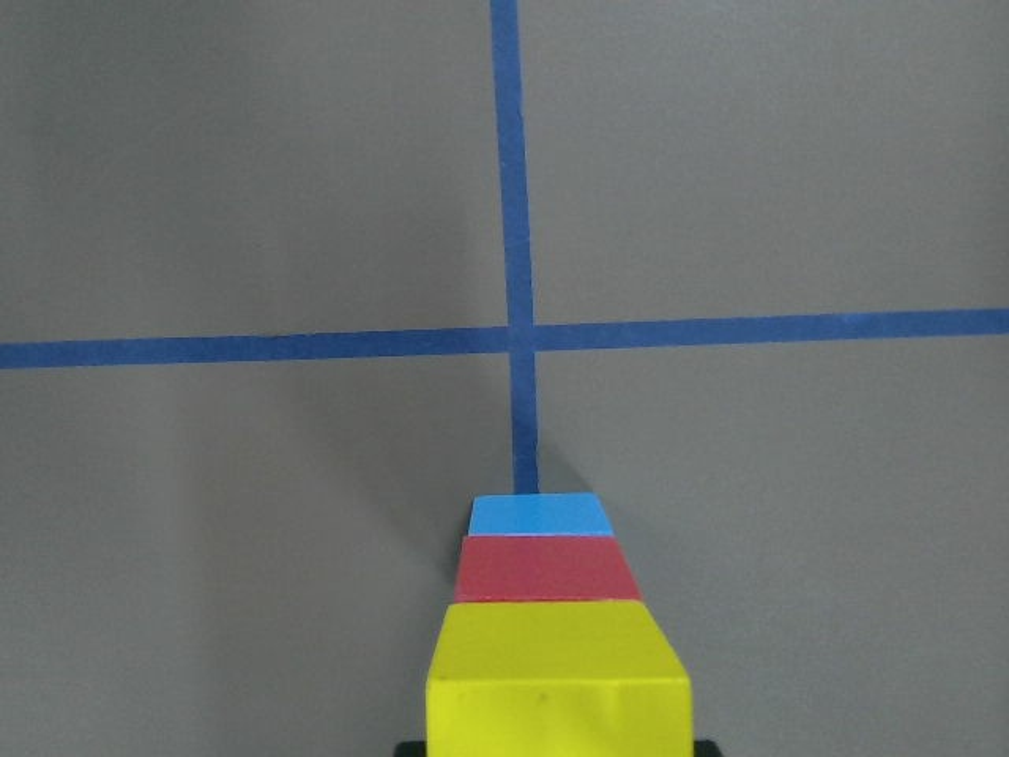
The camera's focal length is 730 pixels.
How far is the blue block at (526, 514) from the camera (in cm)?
26.0
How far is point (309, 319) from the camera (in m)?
0.282
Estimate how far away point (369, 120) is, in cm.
27.4
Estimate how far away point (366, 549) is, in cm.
29.2
